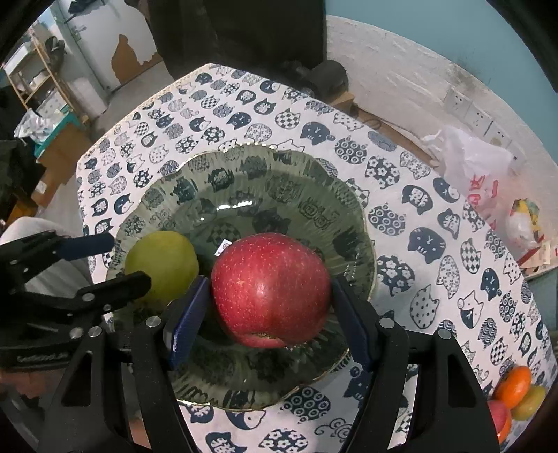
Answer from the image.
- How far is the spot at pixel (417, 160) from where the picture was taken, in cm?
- 21.0 cm
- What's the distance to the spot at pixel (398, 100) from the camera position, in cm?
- 57.5 cm
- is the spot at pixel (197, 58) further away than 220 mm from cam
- yep
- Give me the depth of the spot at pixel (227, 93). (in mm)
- 343 mm
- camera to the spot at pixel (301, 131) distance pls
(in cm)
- 27.1 cm
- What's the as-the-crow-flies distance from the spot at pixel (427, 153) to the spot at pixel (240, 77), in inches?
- 27.0 in
